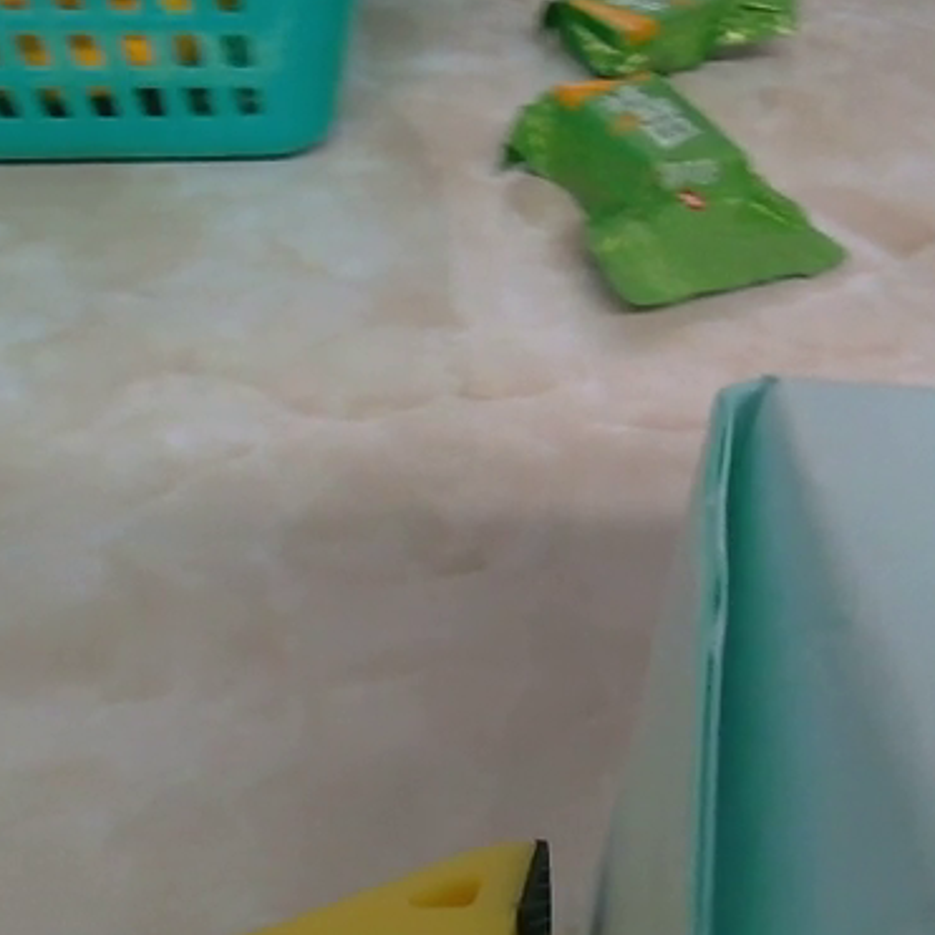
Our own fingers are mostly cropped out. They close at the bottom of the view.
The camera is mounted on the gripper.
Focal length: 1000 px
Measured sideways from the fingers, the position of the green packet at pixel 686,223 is 20 millimeters right.
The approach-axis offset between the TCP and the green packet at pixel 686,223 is 172 millimeters.
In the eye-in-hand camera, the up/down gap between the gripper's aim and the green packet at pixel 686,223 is 35 millimeters up.
